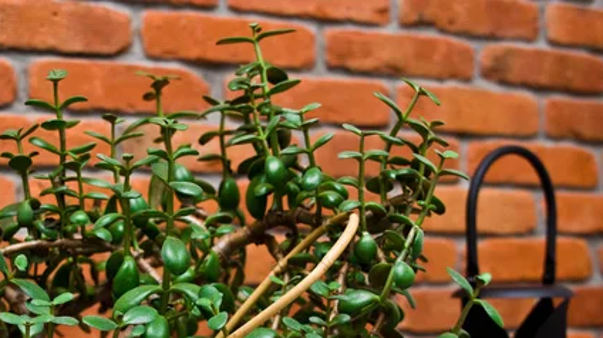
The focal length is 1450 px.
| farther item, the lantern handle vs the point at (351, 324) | the lantern handle |
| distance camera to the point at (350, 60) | 5.1 feet |
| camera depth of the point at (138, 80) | 4.8 feet |
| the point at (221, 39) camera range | 4.9 feet |
